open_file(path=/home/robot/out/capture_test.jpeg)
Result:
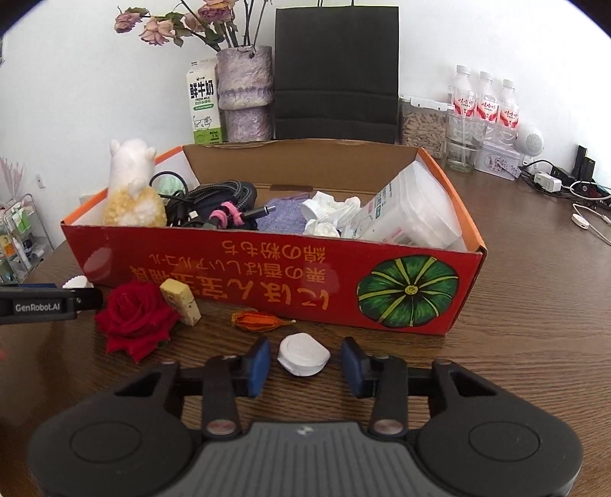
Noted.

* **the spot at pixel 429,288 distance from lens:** 0.152 m
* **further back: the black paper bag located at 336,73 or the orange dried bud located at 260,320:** The black paper bag
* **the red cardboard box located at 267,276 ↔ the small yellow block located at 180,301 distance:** 0.063 m
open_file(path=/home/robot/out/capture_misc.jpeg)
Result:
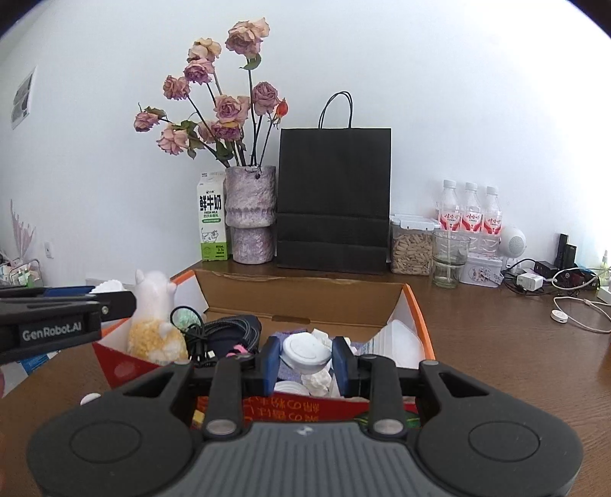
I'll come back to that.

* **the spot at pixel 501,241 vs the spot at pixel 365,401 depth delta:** 0.423 m
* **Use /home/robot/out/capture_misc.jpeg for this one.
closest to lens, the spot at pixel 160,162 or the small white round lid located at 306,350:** The small white round lid located at 306,350
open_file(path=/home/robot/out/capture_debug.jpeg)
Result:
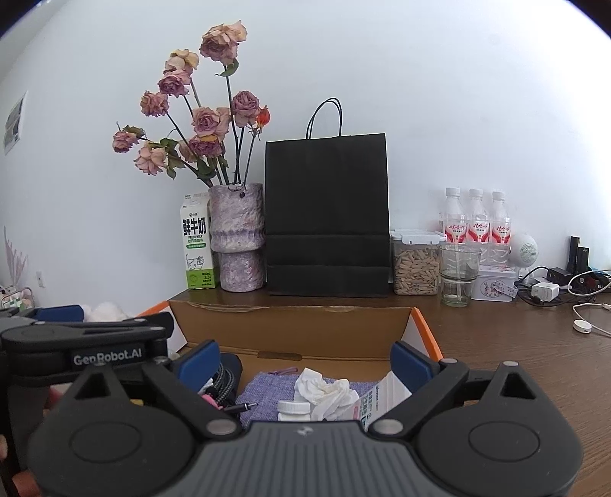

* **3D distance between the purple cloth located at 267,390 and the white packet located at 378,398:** 0.144 m
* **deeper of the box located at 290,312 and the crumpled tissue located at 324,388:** The box
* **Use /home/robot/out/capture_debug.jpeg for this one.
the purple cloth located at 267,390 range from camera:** 0.272 m
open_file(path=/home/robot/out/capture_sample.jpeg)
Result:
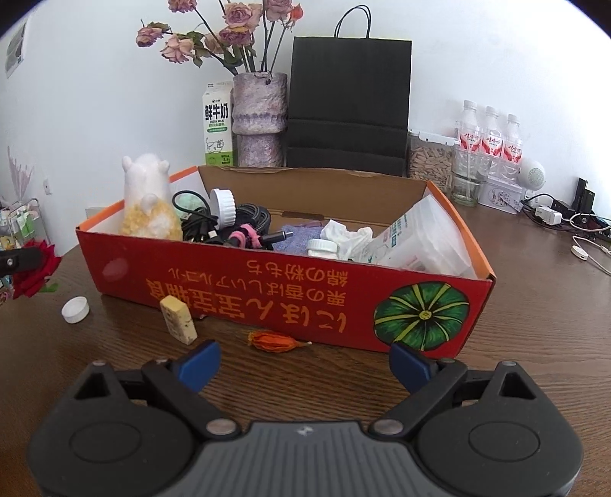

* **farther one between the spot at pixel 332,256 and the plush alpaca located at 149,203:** The spot at pixel 332,256
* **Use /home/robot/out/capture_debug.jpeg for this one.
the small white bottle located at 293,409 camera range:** 0.230 m
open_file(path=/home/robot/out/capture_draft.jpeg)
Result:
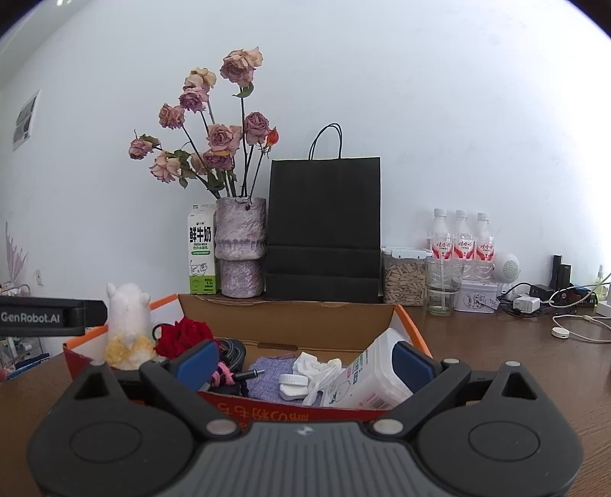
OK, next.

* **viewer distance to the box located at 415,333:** 0.263 m
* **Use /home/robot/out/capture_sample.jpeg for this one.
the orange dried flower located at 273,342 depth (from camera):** 0.182 m
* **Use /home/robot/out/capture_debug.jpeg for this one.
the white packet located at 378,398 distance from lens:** 0.163 m
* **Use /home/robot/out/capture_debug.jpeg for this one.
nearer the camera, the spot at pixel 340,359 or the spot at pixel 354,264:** The spot at pixel 340,359
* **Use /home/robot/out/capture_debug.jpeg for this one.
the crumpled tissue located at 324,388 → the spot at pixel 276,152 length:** 0.478 m
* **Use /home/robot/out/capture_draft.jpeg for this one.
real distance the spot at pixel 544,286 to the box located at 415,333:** 0.673 m
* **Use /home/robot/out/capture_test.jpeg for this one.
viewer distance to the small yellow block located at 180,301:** 0.175 m
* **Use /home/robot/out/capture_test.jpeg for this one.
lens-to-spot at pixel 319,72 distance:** 0.464 m
